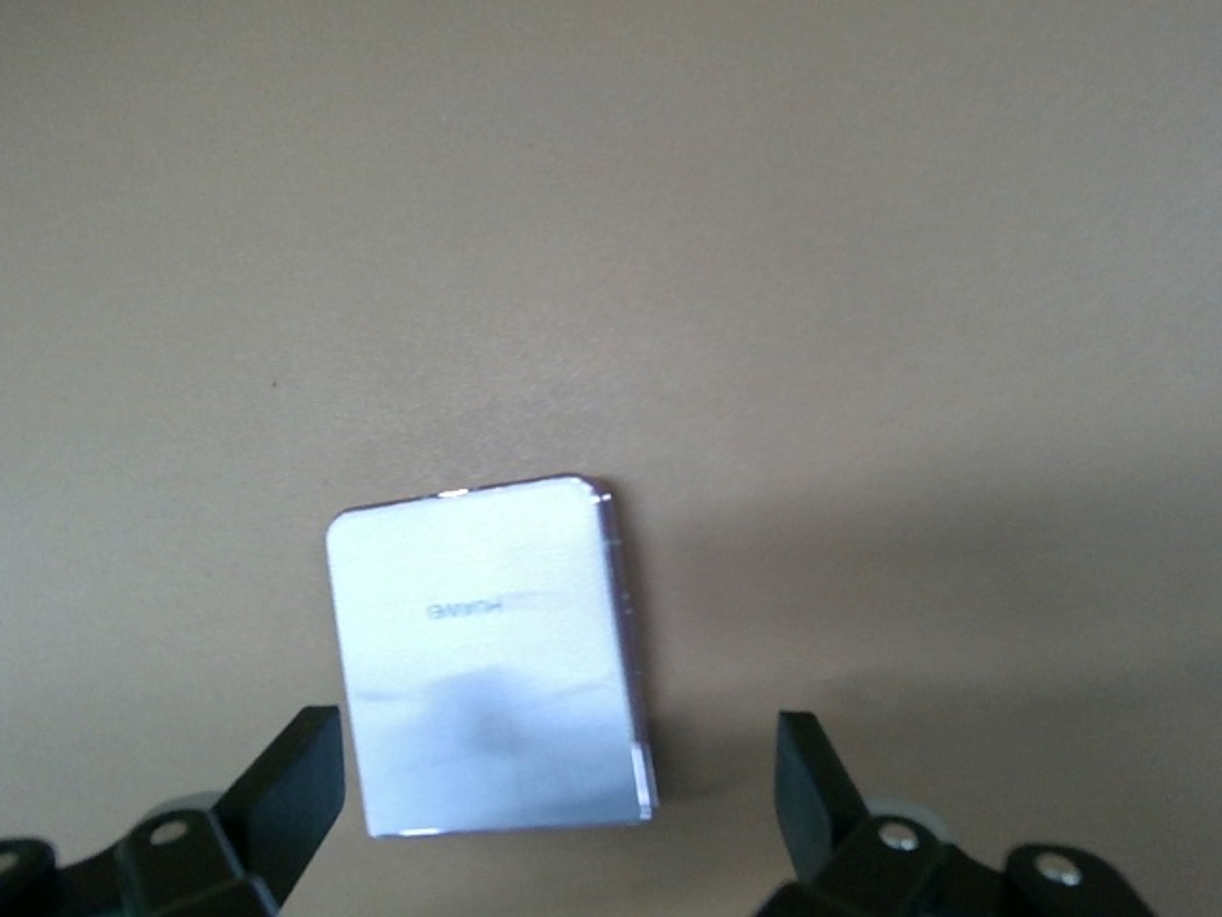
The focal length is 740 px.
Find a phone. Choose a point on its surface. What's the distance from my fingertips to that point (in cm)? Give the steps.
Where the fingertips would meet: at (567, 730), depth ≈ 16.4 cm
Phone: at (485, 612), depth ≈ 18.7 cm
Forward = object depth - fingertip depth = 18.7 - 16.4 = 2.3 cm
Right of the fingertips ≈ -2.2 cm
Down from the fingertips ≈ -2.2 cm
Straight-line distance = √(forward² + right² + down²) = √(2.3² + (-2.2)² + (-2.2)²) = 3.9 cm
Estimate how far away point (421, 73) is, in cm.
21.2
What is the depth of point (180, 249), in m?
0.223
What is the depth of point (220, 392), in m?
0.219
